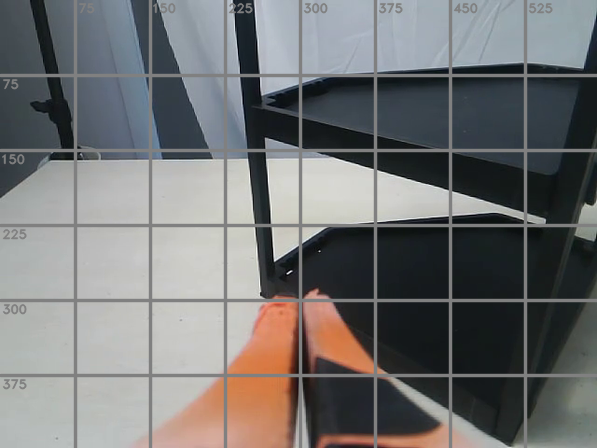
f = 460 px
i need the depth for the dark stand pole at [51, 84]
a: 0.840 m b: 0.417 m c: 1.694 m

a

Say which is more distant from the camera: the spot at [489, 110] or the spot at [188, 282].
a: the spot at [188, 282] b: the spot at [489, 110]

a

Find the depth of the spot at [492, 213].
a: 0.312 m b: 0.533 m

b

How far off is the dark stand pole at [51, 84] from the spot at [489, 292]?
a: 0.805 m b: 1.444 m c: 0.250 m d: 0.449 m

a

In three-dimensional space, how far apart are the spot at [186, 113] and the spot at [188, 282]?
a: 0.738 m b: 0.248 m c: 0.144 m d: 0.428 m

a

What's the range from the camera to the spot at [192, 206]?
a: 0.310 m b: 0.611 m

b

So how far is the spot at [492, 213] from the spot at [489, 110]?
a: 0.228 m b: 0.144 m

a

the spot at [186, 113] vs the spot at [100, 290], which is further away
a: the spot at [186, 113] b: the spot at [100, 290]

a

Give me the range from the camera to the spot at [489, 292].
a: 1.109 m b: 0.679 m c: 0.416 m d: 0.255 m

c

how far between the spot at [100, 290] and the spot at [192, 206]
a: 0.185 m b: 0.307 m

a

